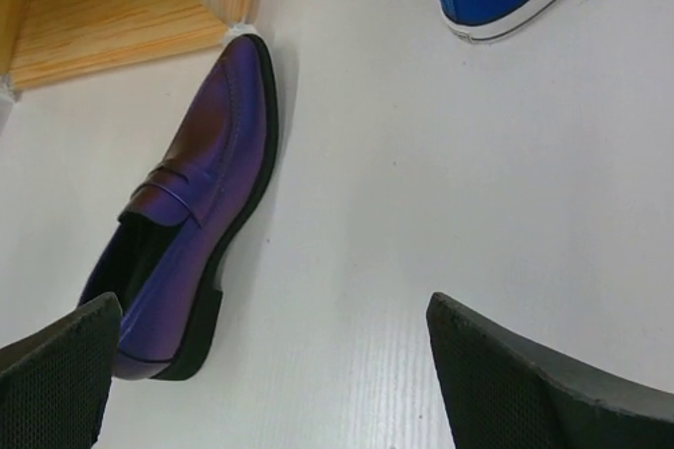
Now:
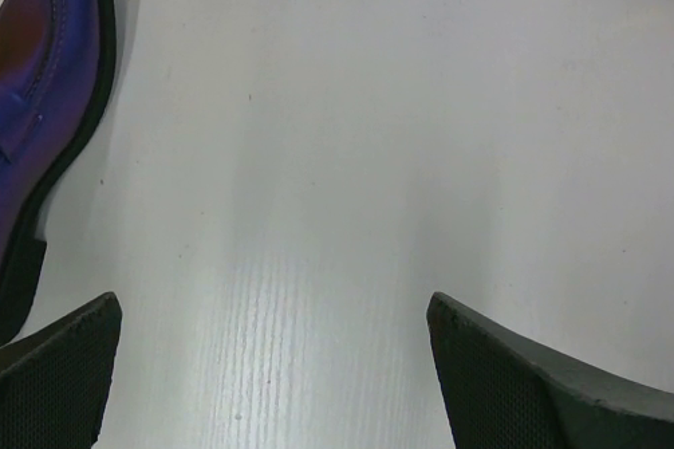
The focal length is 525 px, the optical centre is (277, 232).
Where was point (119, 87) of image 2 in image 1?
[281, 161]
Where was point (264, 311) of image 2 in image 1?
[414, 352]
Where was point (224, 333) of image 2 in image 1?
[377, 371]
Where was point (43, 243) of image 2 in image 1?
[220, 292]
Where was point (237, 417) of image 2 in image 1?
[392, 448]
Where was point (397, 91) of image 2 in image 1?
[531, 151]
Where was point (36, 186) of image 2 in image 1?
[217, 246]
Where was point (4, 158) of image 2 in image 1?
[197, 224]
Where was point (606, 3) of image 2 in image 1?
out of view
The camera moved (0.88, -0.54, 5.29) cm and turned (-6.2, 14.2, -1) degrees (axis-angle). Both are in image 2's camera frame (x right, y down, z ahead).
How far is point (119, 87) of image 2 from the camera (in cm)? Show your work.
Same point in image 1: (281, 161)
Lens distortion: small
With the camera's turn undone = (281, 161) rotated by (6.2, -14.2, 1) degrees = (149, 98)
Disparity in x = 149 - 119 = 30 px
Pixels from centre = 149 - 277 = -128 px
Depth = (focal length × move right - pixels from centre × move ahead) / disparity = (525 × 0.88 - (-128) × 5.29) / 30 = (462 - (-677.12)) / 30 = 1139.12 / 30 = 38.0 cm
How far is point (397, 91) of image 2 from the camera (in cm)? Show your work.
Same point in image 1: (531, 151)
Lens distortion: small
With the camera's turn undone = (531, 151) rotated by (6.2, -14.2, 1) degrees = (390, 104)
Disparity in y = 104 - 91 = 13 px
Pixels from centre = 104 - 232 = -128 px
Depth = (focal length × move down - pixels from centre × move ahead) / disparity = (525 × (-0.54) - (-128) × 5.29) / 13 = (-283.5 - (-677.12)) / 13 = 393.62 / 13 = 30.3 cm
